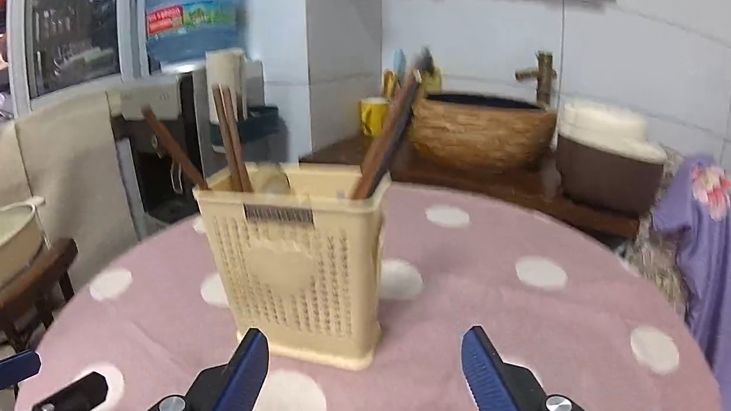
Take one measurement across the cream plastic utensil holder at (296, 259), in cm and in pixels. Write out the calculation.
Real span ≈ 17.0 cm
Opposite edges: (280, 355), (293, 165)
Apparent span = √((293 - 280)² + (355 - 165)²) = 190 px
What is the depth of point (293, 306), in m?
0.284
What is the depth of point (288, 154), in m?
0.977
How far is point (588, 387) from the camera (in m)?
0.260
